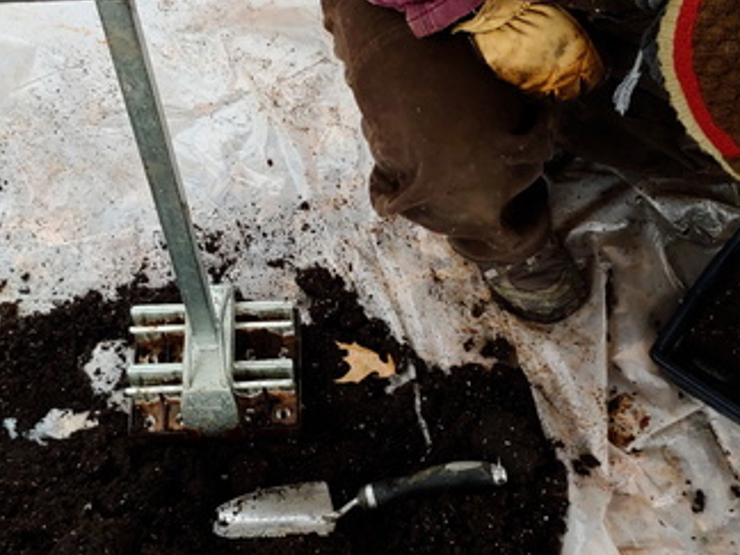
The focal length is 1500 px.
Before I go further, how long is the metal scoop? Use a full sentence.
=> Physically, the metal scoop is about 0.30 metres in length.
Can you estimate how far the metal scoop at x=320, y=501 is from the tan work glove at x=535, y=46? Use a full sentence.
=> As the crow flies, the tan work glove at x=535, y=46 to the metal scoop at x=320, y=501 is 0.50 metres.
